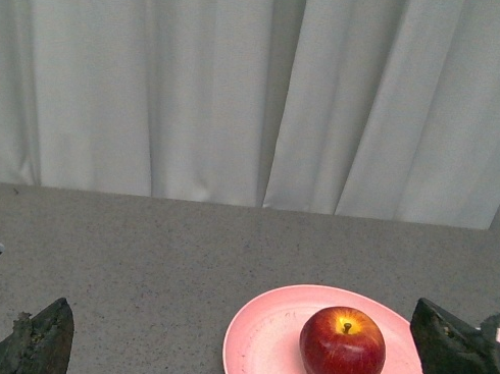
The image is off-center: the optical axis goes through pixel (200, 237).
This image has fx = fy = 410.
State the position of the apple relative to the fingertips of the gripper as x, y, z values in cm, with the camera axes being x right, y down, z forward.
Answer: (11.9, 7.7, 26.7)
